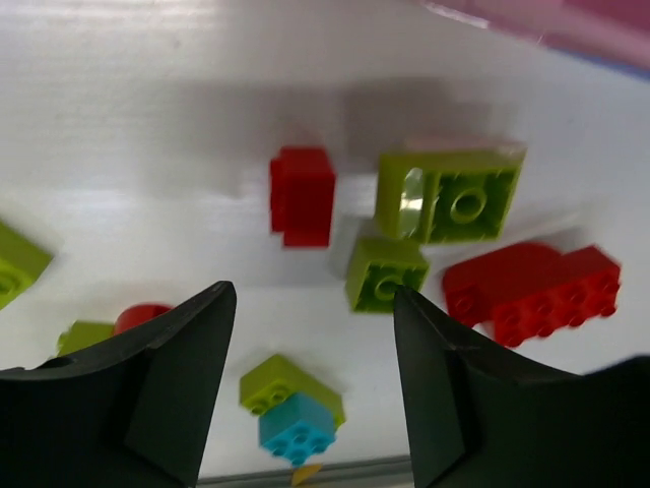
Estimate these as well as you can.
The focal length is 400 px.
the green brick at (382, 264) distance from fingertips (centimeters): 5
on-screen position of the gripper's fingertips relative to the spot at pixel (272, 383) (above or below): above
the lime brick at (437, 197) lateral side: right
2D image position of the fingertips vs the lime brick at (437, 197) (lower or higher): lower
